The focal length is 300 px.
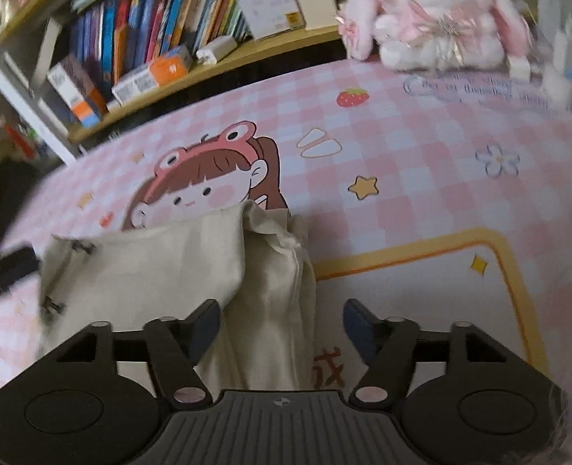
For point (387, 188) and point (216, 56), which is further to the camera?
point (216, 56)

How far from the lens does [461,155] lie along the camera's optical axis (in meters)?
0.232

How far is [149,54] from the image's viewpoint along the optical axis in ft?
1.469

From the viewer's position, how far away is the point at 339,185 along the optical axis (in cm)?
25.5

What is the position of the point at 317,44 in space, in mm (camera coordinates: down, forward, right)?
(-283, 407, 48)

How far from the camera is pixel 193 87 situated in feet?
1.503

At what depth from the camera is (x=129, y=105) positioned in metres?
0.462

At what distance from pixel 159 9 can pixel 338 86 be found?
0.329m

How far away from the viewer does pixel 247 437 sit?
0.045 metres

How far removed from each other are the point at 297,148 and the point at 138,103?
342mm

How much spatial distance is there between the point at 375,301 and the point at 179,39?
51.3 centimetres

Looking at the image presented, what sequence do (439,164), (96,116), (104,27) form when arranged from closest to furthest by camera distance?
1. (439,164)
2. (104,27)
3. (96,116)

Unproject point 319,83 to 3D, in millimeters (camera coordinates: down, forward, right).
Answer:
(-188, 360, 44)

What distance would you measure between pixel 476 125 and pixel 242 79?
0.352 meters

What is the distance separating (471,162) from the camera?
8.84 inches

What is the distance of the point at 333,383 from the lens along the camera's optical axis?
0.170 m

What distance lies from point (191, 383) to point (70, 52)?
0.662 m

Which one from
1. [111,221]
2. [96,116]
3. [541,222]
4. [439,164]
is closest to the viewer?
[541,222]

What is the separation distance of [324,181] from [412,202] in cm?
7.8

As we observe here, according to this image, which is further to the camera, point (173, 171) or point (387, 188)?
point (173, 171)

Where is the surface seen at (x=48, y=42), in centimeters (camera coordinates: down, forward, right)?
(-34.4, 35.6, -42.9)

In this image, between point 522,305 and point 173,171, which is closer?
point 522,305

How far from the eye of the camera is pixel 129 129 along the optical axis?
51.2 cm
